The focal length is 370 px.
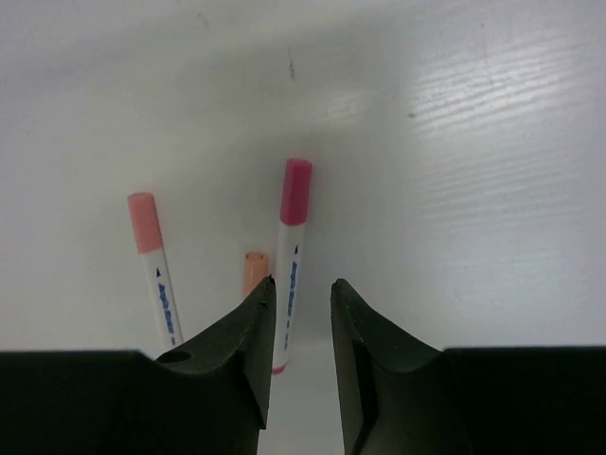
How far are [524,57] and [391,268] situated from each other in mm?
107

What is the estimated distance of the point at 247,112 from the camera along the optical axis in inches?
6.84

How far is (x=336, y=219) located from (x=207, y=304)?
0.09 m

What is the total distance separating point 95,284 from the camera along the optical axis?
0.22 m

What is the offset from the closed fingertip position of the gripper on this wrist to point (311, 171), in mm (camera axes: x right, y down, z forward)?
(4, -51, 29)

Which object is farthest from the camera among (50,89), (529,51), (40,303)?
(40,303)

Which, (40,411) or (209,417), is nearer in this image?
(40,411)

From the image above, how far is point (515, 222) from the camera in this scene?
0.17 meters

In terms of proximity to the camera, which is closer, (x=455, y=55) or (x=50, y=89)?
(x=455, y=55)

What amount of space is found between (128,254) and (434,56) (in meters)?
0.19

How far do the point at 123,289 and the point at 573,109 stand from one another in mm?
245

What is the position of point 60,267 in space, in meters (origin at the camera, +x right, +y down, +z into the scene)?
(-0.151, 0.022, 0.223)

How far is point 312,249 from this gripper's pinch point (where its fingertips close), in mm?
44

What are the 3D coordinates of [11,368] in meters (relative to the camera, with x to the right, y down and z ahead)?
(-0.027, 0.012, 0.033)

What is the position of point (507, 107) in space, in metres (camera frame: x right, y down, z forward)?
(0.083, -0.052, 0.155)

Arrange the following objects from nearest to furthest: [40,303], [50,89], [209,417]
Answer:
[209,417] → [50,89] → [40,303]

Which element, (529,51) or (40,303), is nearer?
(529,51)

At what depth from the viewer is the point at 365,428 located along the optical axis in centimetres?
6.8

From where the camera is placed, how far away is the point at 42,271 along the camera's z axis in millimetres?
227

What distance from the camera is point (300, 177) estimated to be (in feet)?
0.57

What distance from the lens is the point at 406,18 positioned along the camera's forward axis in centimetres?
15.1

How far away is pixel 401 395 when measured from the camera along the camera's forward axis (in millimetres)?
49

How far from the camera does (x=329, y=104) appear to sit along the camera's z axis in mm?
167

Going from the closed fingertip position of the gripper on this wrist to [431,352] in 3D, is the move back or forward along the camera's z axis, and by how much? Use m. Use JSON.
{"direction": "back", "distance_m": 0.072}

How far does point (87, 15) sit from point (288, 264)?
0.15 meters

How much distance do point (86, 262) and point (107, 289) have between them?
0.02 meters

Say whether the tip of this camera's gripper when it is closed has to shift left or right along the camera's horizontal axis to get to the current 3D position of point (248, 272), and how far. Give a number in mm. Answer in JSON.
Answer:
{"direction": "left", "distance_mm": 30}
